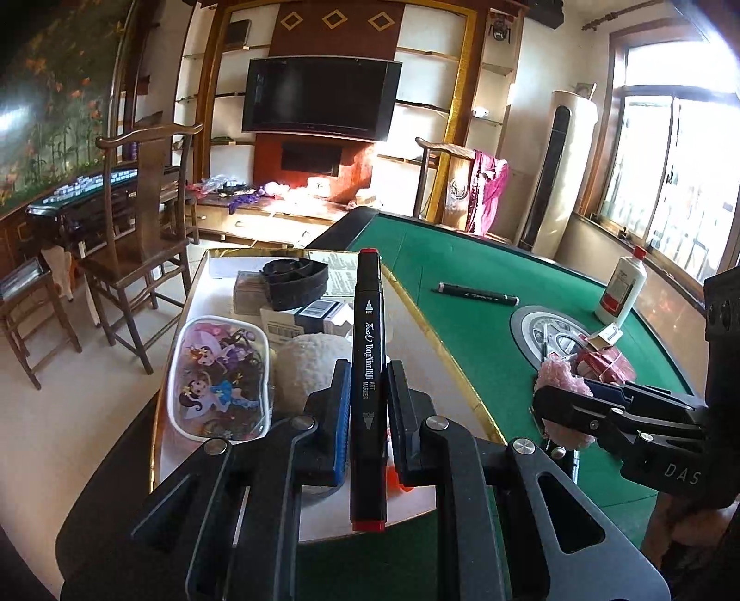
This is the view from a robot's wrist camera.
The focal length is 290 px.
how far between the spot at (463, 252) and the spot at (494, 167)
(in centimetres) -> about 80 centimetres
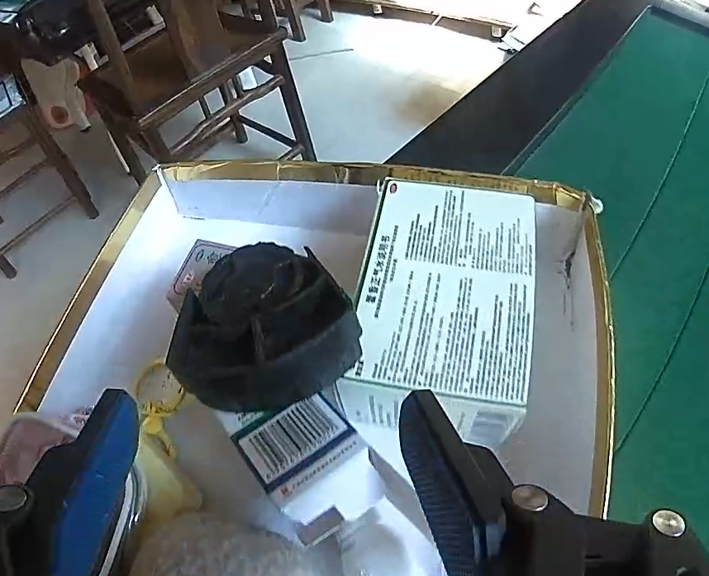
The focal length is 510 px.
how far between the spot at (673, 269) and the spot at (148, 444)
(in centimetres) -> about 28 centimetres
